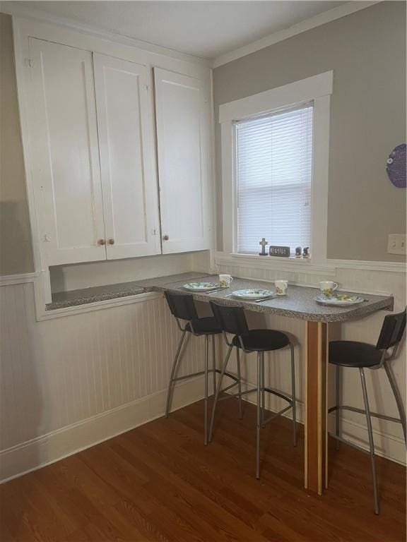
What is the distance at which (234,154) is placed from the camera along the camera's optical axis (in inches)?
120

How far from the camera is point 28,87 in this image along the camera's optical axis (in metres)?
2.26

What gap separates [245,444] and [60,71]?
98.3 inches

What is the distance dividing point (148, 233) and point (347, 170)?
53.4 inches

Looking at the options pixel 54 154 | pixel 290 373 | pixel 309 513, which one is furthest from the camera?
pixel 290 373

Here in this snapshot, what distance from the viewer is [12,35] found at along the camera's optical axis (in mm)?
2176

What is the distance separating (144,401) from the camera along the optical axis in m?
2.87

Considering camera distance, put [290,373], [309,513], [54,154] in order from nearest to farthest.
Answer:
[309,513]
[54,154]
[290,373]

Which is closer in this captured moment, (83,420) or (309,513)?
(309,513)

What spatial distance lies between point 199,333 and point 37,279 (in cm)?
103

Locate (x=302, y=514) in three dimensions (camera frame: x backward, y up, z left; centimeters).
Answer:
(-196, -116, -47)

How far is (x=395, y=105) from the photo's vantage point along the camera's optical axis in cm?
216

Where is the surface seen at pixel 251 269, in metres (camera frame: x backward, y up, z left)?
(-3.02, 0.01, -0.36)

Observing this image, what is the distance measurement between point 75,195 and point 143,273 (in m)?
0.88

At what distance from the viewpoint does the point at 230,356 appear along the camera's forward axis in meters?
3.22

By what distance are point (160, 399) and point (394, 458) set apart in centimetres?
153

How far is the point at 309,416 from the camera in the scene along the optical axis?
6.87 feet

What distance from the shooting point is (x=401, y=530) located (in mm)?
1843

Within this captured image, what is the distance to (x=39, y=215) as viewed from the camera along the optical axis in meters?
2.35

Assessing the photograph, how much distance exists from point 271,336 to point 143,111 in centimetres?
170

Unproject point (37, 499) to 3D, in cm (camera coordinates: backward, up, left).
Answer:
(-213, -118, 86)

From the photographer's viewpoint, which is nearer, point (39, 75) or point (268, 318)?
point (39, 75)

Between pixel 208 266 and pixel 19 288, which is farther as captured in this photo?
pixel 208 266
